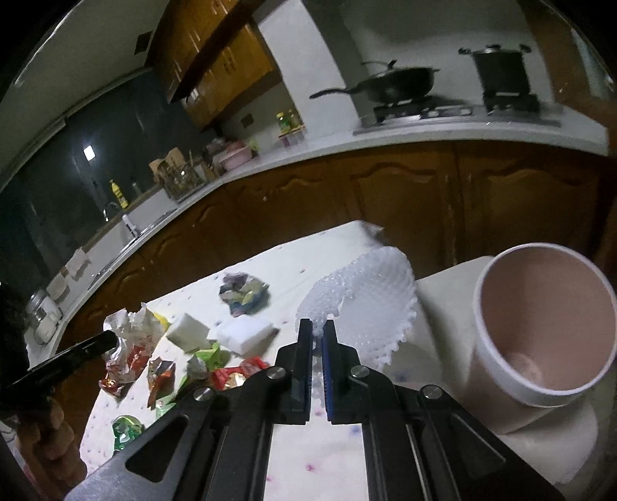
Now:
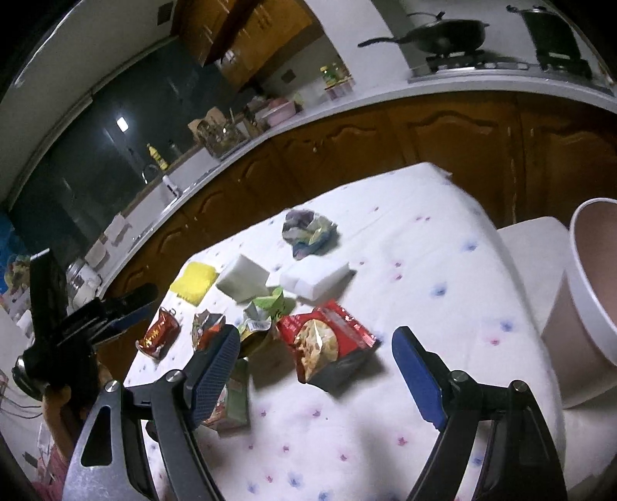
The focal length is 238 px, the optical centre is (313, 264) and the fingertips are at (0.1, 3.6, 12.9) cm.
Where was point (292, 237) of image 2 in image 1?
[228, 298]
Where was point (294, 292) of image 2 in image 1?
[228, 347]
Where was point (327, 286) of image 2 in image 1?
[254, 343]
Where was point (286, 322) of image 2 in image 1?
[218, 373]
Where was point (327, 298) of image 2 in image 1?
[255, 351]
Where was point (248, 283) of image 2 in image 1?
[192, 337]
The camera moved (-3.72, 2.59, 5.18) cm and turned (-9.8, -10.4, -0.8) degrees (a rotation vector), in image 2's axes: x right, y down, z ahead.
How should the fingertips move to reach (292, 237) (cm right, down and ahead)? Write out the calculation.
Match in image 1: (228, 298)
Lens distortion: too large to triangulate
Depth ≈ 32.0 cm
Right of the camera = (x - centre x) · depth / focal length = (292 - 313) · 32.0 / 238 = -2.8 cm
Down from the camera = (y - centre y) · depth / focal length = (237 - 264) · 32.0 / 238 = -3.6 cm
Offset = (right, down, depth) - fingertips = (-2.8, -3.6, 32.0) - (0.1, 3.6, 12.9) = (-2.9, -7.2, 19.1) cm
Between the fingers? no
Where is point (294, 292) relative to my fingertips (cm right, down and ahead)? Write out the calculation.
Match in image 1: (228, 347)
Lens distortion: too large to triangulate
Depth ≈ 26.3 cm
Right of the camera = (x - centre x) · depth / focal length = (294 - 313) · 26.3 / 238 = -2.1 cm
Down from the camera = (y - centre y) · depth / focal length = (292 - 264) · 26.3 / 238 = 3.1 cm
Offset = (right, down, depth) - fingertips = (-2.1, 3.1, 26.3) - (0.1, 3.6, 12.9) = (-2.2, -0.5, 13.4) cm
Between the fingers? no
